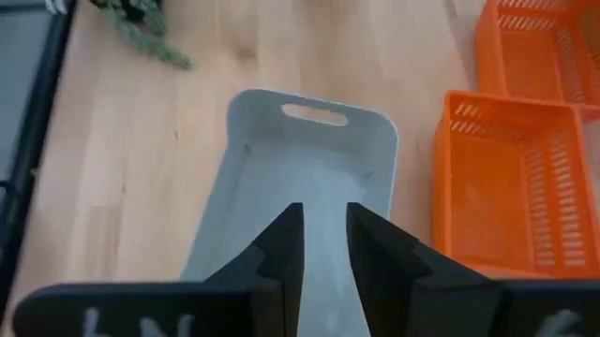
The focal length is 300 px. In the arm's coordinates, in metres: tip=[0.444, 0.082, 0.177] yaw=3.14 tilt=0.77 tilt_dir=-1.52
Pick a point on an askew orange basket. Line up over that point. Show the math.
Askew orange basket: at (516, 229)
Going straight down, the gripper lands at: (322, 269)
Gap right in the picture: about 0.187 m
Gap up in the picture: about 0.035 m
Picture right, in the arm's axes = (cos(yaw), sin(yaw)) = (cos(3.14), sin(3.14)) = (-1.000, 0.002)
Picture up, in the arm's axes = (-sin(yaw), cos(yaw)) = (-0.002, -1.000)
Move = gap right * picture right + gap up * picture up = 0.187 * (-1.000, 0.002) + 0.035 * (-0.002, -1.000) = (-0.187, -0.035) m
Target = tip + move = (0.444, 0.082) + (-0.187, -0.035) = (0.257, 0.047) m
Distance to move = sqrt((-0.187)^2 + (-0.035)^2) = 0.190 m
Lined up before moving (within 0.02 m)? 0.190 >= 0.02, so no
